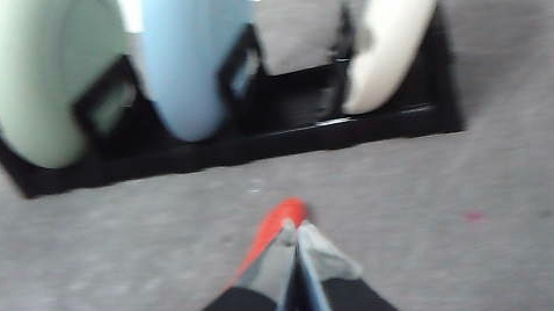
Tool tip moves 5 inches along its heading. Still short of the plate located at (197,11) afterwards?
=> Yes.
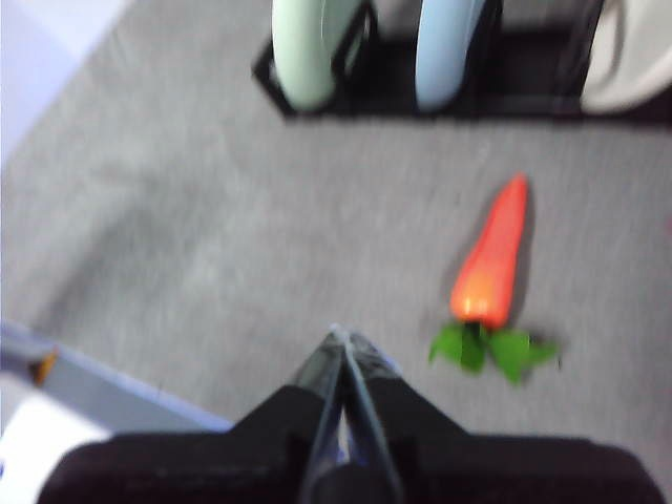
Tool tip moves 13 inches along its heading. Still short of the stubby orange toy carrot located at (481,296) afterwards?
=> No.
